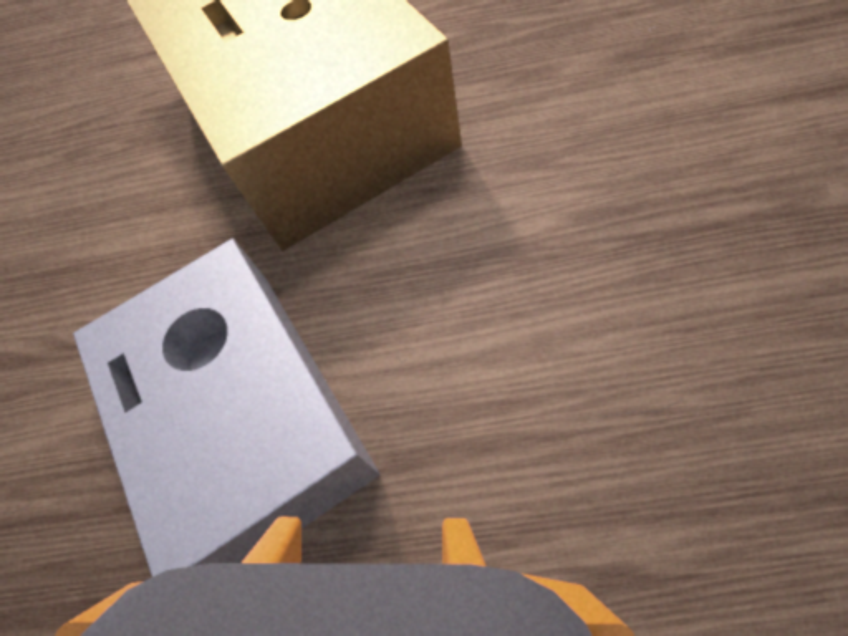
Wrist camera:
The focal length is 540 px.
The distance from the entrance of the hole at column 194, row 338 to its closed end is 20 millimetres.
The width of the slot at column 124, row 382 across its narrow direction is 7 millimetres.
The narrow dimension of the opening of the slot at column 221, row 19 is 10 millimetres.
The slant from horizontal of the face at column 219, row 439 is 0 deg.
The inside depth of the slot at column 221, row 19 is 11 millimetres.
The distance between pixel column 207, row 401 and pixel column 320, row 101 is 122 millimetres.
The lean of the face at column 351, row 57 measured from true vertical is 90 deg.
